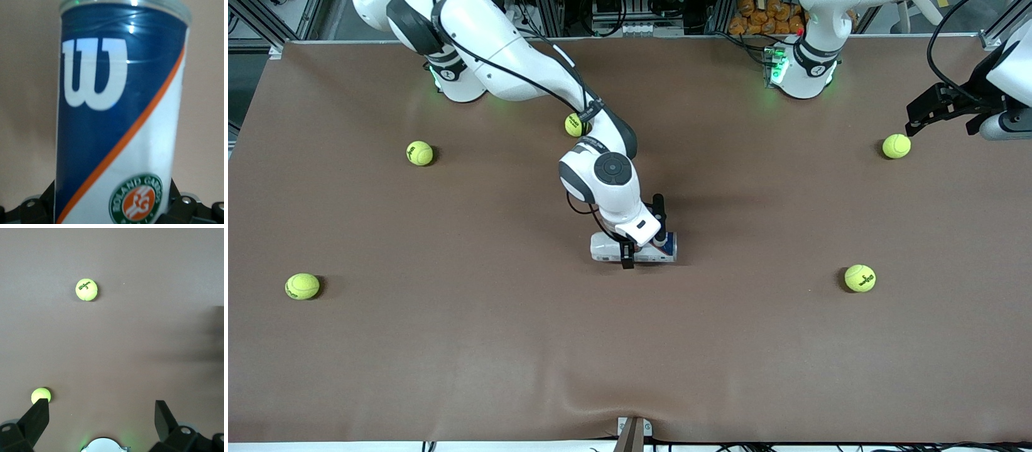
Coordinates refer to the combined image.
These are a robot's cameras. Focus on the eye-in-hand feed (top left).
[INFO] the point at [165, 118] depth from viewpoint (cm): 8
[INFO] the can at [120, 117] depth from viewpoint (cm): 8
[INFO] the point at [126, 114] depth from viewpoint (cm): 8
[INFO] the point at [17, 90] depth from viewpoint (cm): 18
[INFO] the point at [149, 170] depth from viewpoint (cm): 8
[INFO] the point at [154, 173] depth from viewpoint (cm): 9
